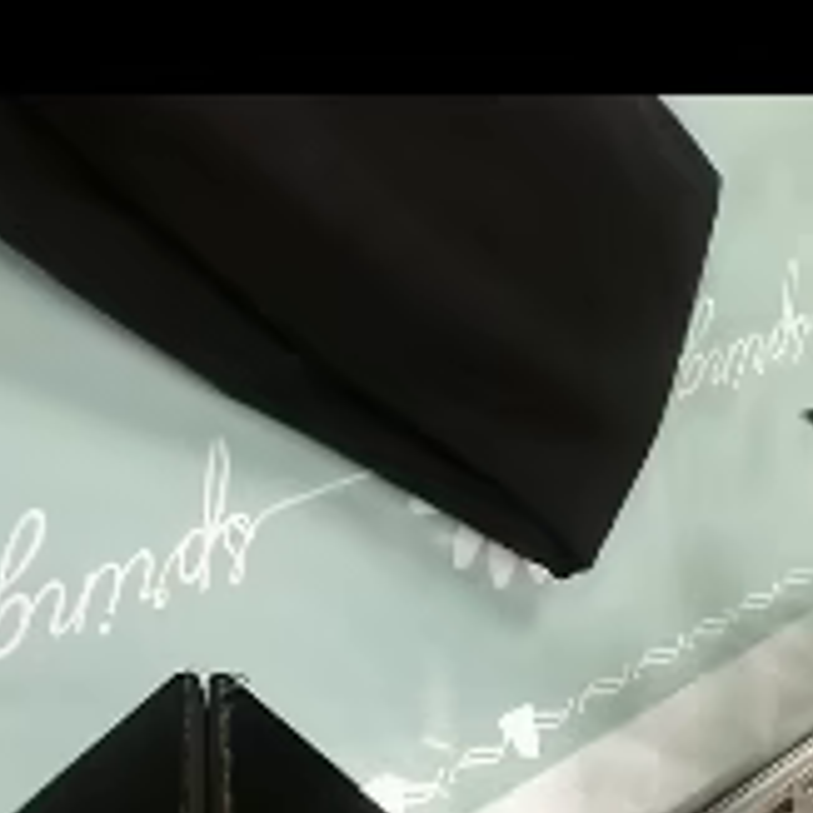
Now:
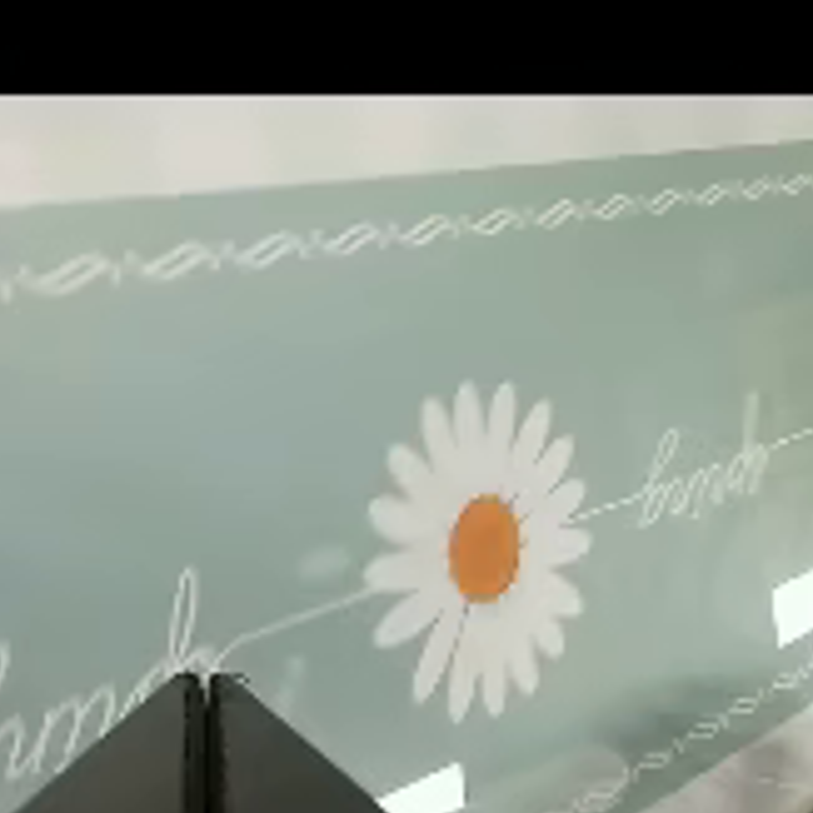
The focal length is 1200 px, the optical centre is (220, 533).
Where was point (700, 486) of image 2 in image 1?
[740, 356]
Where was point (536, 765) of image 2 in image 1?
[580, 637]
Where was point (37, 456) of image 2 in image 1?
[62, 324]
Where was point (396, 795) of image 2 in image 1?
[439, 663]
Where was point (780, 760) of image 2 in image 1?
out of view
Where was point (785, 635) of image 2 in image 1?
out of view
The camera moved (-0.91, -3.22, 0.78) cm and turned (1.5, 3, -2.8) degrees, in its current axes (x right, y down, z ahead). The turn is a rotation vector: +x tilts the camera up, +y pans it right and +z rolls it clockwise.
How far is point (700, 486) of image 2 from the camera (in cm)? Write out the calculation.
In image 1: (740, 356)
Lens distortion: small
Without the rotation = (740, 356) rotated by (-1.5, -3, 2.8) degrees = (672, 415)
Disparity in y = 415 - 486 = -71 px
Pixels from centre = 415 - 533 = -118 px
Depth = (focal length * move down - pixels from centre * move ahead) / disparity = (1200 * (-3.22) - (-118) * 0.78) / (-71) = (-3864 - (-92.04)) / (-71) = -3771.96 / (-71) = 53.1 cm
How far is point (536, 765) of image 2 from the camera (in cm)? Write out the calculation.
In image 1: (580, 637)
Lens distortion: small
Without the rotation = (580, 637) rotated by (-1.5, -3, 2.8) degrees = (507, 683)
Disparity in y = 683 - 765 = -82 px
Pixels from centre = 683 - 533 = 150 px
Depth = (focal length * move down - pixels from centre * move ahead) / disparity = (1200 * (-3.22) - 150 * 0.78) / (-82) = (-3864 - 117) / (-82) = -3981 / (-82) = 48.5 cm
